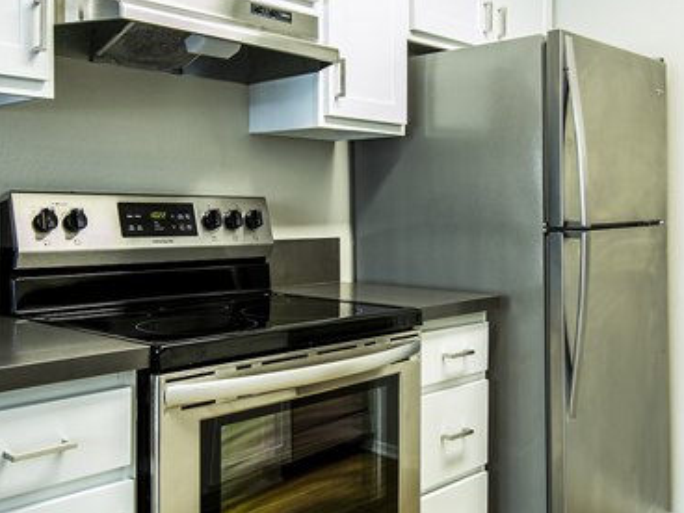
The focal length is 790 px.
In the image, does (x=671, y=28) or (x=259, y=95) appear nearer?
(x=259, y=95)

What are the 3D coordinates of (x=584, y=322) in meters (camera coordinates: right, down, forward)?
(0.68, 0.18, 2.19)

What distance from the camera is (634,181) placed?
2450mm

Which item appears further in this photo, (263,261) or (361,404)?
(263,261)

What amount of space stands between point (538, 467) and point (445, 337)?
0.48 m

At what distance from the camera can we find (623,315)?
2407 millimetres

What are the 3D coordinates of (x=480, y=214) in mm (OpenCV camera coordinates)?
(405, -123, 2294)

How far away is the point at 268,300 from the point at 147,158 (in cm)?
49

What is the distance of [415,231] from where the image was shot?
8.09 feet

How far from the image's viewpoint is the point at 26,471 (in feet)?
4.13

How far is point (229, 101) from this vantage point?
224 cm

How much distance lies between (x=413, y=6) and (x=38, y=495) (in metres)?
1.75

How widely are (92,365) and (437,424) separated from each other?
1.04 meters

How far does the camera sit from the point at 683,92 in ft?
8.90

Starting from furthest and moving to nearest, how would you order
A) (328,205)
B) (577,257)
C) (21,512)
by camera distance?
(328,205), (577,257), (21,512)

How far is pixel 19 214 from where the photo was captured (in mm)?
1742

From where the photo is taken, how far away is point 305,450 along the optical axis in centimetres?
168

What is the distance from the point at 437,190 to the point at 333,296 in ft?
1.63

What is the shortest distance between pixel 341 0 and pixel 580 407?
132 cm

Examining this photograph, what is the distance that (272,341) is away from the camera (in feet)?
5.08

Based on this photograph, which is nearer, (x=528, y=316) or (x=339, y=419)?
(x=339, y=419)

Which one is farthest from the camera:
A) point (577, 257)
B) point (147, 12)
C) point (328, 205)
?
point (328, 205)

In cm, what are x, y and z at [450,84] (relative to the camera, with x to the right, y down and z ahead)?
(33, -52, 235)
